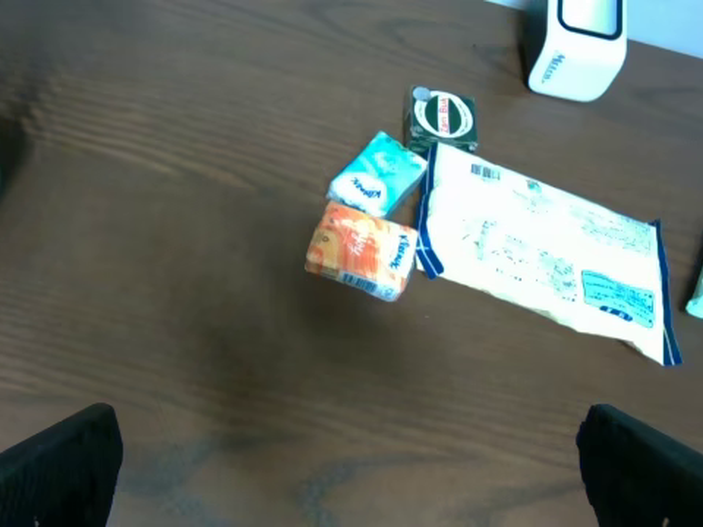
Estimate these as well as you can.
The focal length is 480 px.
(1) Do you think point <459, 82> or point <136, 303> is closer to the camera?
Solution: Point <136, 303>.
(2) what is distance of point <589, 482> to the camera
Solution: 9.0 cm.
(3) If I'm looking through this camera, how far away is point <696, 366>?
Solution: 39.2 cm.
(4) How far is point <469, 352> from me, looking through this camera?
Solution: 35.7 cm.
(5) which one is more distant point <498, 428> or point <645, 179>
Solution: Point <645, 179>.
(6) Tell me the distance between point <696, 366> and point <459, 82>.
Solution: 33.9 cm.
